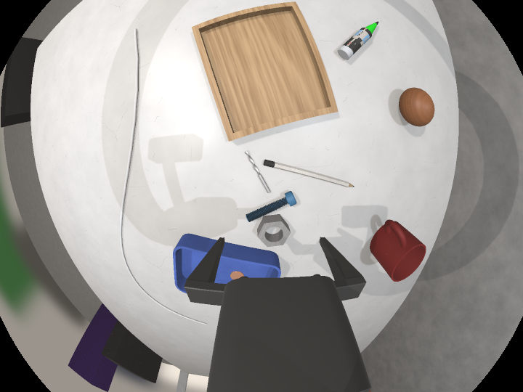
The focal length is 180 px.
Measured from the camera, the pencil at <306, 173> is 0.22 m away.
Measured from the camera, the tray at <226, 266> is 0.27 m away.
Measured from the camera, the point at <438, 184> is 0.24 m away.
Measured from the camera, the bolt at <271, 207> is 0.23 m away.
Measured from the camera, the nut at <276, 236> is 0.25 m away.
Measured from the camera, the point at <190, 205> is 0.24 m away.
